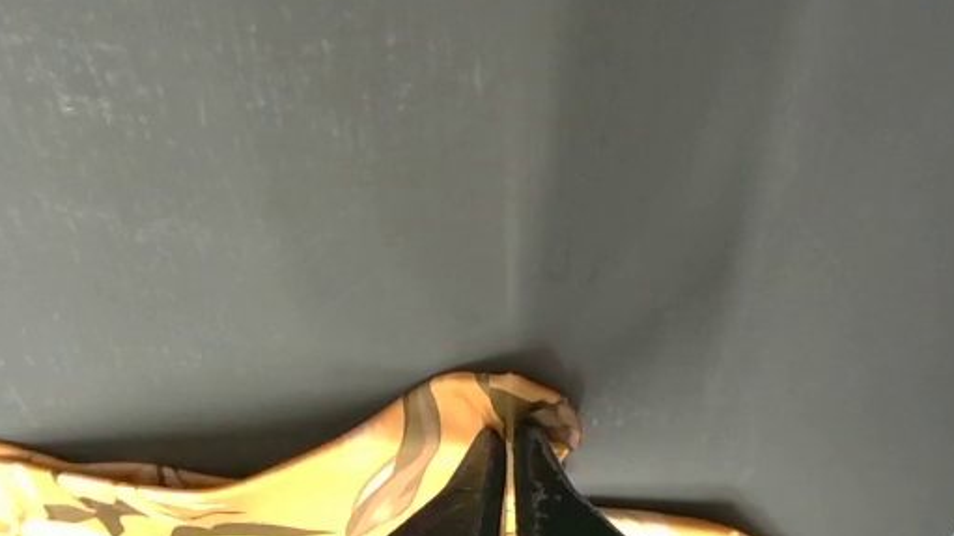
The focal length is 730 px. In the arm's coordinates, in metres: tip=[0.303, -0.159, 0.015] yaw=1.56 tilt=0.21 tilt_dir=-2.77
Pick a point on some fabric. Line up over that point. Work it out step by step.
Fabric: pixel (27, 514)
Spot straight below the gripper: (513, 433)
Gap right in the picture ≈ -0.116 m
Gap up in the picture ≈ -0.031 m
Picture right, in the arm's axes = (cos(yaw), sin(yaw)) = (cos(1.56), sin(1.56)) = (0.011, 1.000)
Picture up, in the arm's axes = (-sin(yaw), cos(yaw)) = (-1.000, 0.011)
Move = gap right * picture right + gap up * picture up = -0.116 * (0.011, 1.000) + (-0.031) * (-1.000, 0.011) = (0.030, -0.116) m
Goal = tip + move = (0.303, -0.159) + (0.030, -0.116) = (0.333, -0.275) m
Length of the move = sqrt(0.030^2 + (-0.116)^2) = 0.120 m
Lined up before moving (within 0.02 m)? 0.120 >= 0.02, so no
